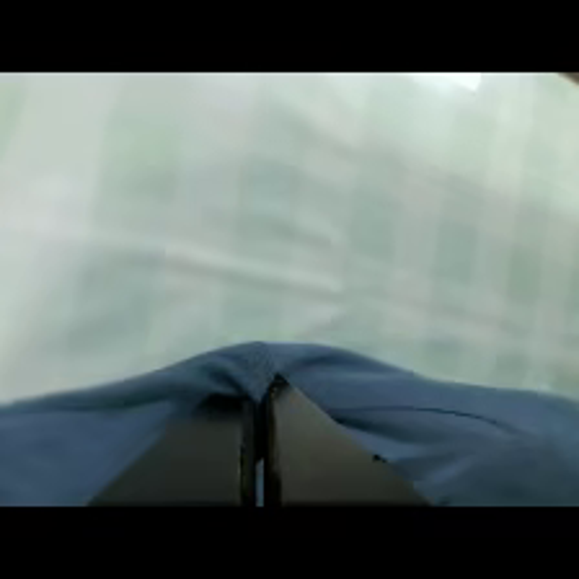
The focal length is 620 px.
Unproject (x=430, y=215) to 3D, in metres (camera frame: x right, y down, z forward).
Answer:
(0.110, -0.058, 0.426)

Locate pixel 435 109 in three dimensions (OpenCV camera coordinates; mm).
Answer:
(114, -131, 427)

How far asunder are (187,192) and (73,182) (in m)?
0.060

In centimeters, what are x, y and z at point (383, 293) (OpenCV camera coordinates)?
(7.4, -0.4, 40.4)

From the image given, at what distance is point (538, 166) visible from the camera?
1.593 feet

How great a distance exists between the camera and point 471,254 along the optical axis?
448 millimetres

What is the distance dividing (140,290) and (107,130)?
0.270 ft

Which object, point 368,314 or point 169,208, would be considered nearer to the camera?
point 169,208

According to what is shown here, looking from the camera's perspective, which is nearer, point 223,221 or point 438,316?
point 223,221

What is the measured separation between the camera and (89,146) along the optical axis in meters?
0.306

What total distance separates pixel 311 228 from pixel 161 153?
101 mm

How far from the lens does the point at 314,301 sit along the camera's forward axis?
37.6 centimetres

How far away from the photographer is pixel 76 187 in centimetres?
30.3

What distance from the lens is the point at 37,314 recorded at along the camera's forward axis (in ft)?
0.957

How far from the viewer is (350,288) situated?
0.390 meters

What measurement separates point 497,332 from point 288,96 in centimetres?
23.6

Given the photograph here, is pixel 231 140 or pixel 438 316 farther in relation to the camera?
pixel 438 316

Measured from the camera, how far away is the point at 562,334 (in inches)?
19.91

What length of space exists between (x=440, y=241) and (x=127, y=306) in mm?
228

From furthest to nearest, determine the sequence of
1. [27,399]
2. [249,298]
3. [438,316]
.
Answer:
[438,316]
[249,298]
[27,399]

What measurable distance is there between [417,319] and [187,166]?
0.188 m

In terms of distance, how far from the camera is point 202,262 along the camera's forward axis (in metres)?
0.337

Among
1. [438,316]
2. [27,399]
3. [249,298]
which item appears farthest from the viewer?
[438,316]
